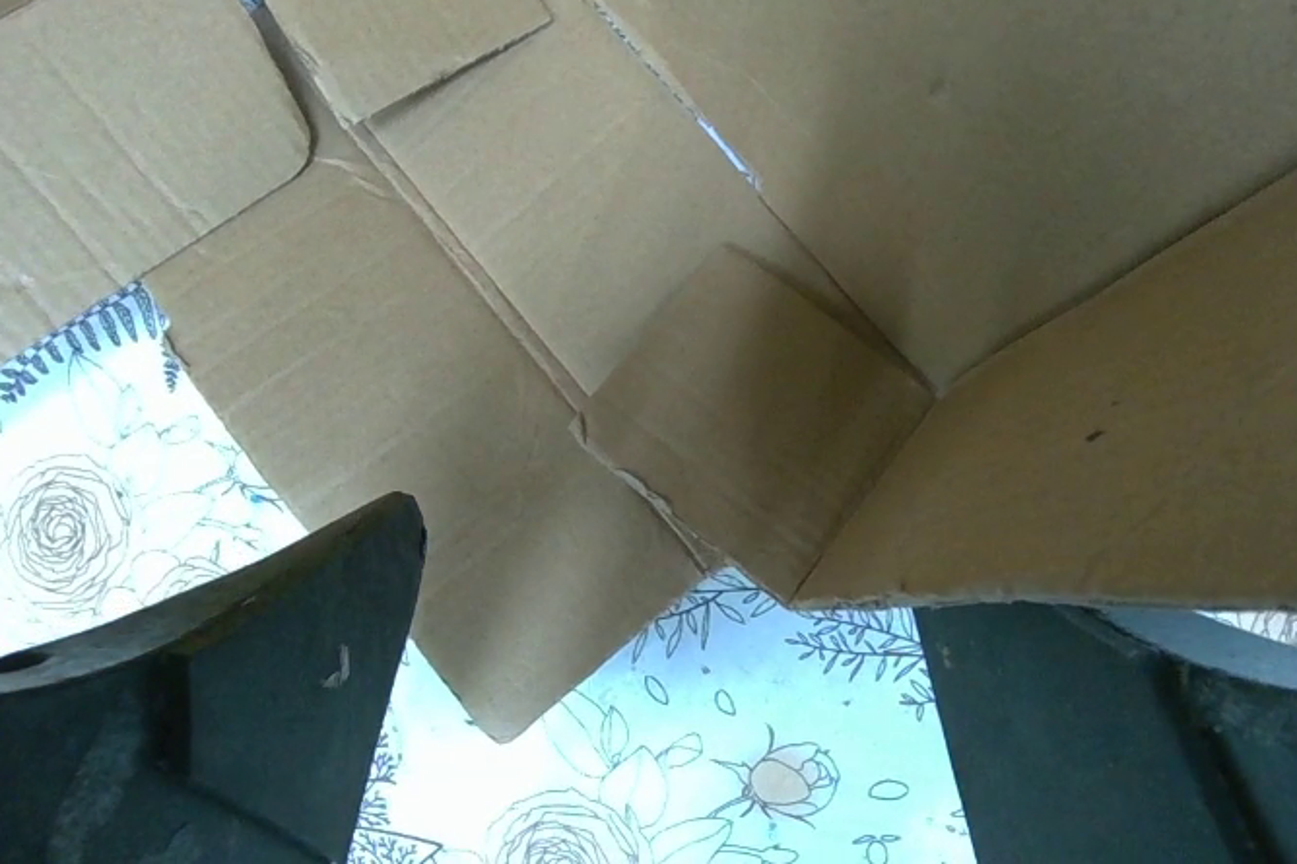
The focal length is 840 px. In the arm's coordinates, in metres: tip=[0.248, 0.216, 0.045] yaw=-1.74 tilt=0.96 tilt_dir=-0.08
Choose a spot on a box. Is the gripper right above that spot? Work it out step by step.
Box: pixel (762, 263)
Spot straight below the gripper: (672, 506)
Gap right in the picture ≈ 0.018 m
Gap up in the picture ≈ 0.051 m
Picture right, in the arm's axes = (cos(yaw), sin(yaw)) = (cos(-1.74), sin(-1.74)) = (-0.168, -0.986)
Picture up, in the arm's axes = (-sin(yaw), cos(yaw)) = (0.986, -0.168)
Move = gap right × picture right + gap up × picture up = 0.018 × (-0.168, -0.986) + 0.051 × (0.986, -0.168) = (0.047, -0.026) m
New position = tip + move = (0.248, 0.216) + (0.047, -0.026) = (0.295, 0.190) m
Distance to move = √(0.047² + (-0.026)²) = 0.054 m
Lined up (within 0.02 m)? 0.054 ≥ 0.02, so no
